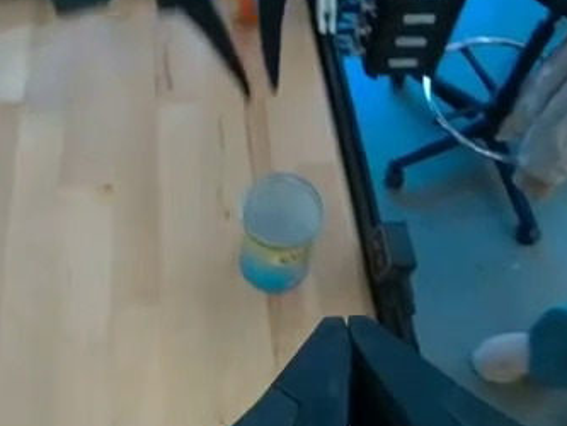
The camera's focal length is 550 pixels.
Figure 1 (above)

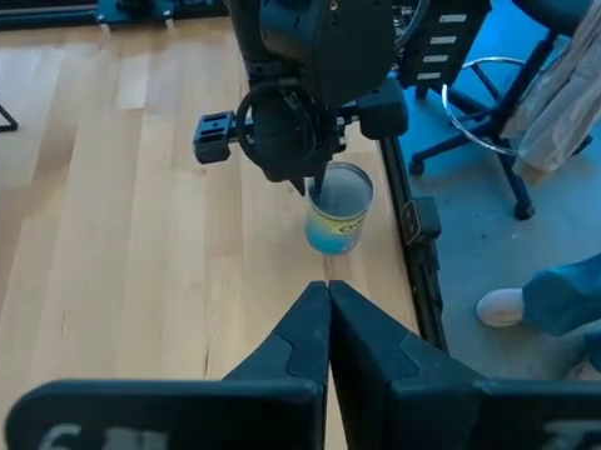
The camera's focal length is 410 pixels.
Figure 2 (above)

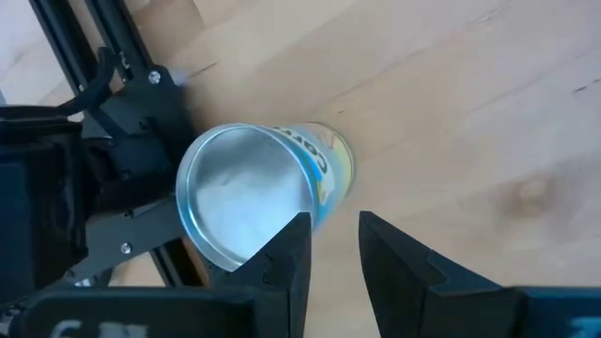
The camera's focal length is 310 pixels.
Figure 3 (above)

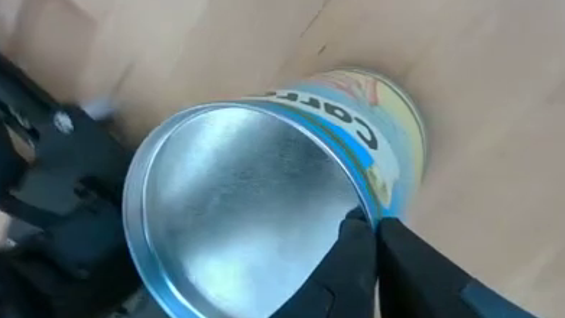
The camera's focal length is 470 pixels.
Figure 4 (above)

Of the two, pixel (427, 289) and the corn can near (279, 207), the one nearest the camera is pixel (427, 289).
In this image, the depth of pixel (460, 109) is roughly 199 mm.
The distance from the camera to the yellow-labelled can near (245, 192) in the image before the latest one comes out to 144 mm.
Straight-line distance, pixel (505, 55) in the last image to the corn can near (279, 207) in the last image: 124 mm.
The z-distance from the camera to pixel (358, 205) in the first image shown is 567 mm.
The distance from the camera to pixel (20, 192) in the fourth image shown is 262 mm.
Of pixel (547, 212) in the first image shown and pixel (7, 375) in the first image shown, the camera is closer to pixel (7, 375) in the first image shown.
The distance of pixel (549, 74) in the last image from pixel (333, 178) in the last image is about 121 mm.
